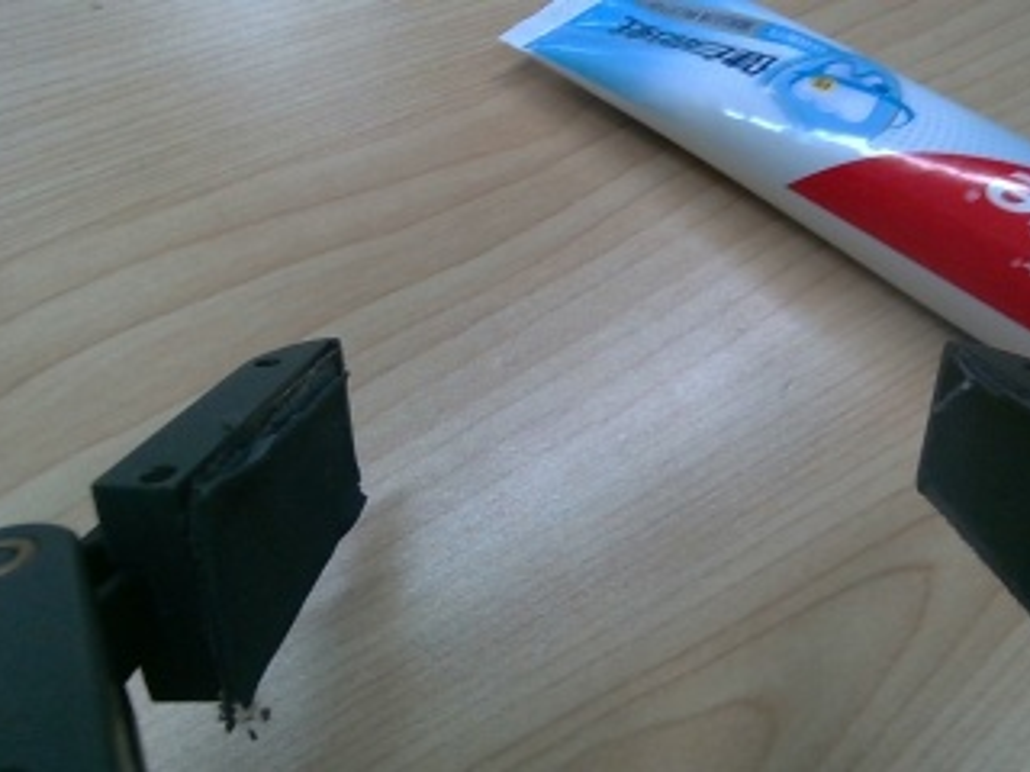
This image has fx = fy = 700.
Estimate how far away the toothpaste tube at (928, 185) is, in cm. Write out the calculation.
True span ~ 3.6 cm
Edge pixels: (882, 275), (967, 113)
Span in the image = sqrt((967 - 882)**2 + (275 - 113)**2) = 183 px
Depth = focal length * true span / span in the image = 700 * 3.6 / 183 = 13.8 cm
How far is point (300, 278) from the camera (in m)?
0.14
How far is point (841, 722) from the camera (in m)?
0.12
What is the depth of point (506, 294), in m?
0.14
